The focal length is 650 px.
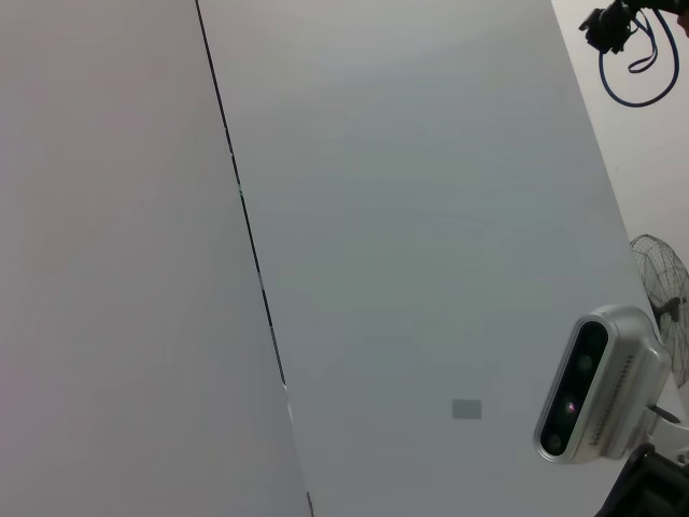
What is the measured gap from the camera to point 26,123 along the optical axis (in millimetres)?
495

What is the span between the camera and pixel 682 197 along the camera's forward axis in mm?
2352

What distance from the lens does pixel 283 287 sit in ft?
2.576

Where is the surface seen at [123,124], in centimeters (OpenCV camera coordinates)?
(-19.9, -12.8, 61.5)

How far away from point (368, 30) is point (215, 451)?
0.499 meters

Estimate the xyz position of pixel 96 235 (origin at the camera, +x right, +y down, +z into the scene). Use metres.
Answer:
(-0.195, -0.021, 0.534)

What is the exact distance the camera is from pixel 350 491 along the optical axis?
740mm

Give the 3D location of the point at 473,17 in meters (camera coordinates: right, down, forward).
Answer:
(0.150, -0.270, 0.732)

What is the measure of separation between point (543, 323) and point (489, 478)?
0.172 metres

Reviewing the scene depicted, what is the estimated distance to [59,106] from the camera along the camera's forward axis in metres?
0.536

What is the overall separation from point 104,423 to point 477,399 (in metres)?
0.386

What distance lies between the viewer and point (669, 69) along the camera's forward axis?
7.118 ft

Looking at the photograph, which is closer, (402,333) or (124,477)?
(124,477)

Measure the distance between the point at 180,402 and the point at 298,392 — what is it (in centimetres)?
21.5

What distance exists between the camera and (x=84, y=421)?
46.6cm

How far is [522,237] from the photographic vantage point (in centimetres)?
69.7

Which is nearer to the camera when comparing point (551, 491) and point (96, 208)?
point (96, 208)

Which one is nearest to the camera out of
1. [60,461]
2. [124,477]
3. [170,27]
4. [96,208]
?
[60,461]

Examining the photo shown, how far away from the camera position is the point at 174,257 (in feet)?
2.076

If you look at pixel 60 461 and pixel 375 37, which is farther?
pixel 375 37

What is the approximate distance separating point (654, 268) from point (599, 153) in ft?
6.203

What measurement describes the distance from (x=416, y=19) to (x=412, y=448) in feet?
1.582

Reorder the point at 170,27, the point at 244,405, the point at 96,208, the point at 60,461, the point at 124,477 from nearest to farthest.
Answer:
1. the point at 60,461
2. the point at 124,477
3. the point at 96,208
4. the point at 244,405
5. the point at 170,27
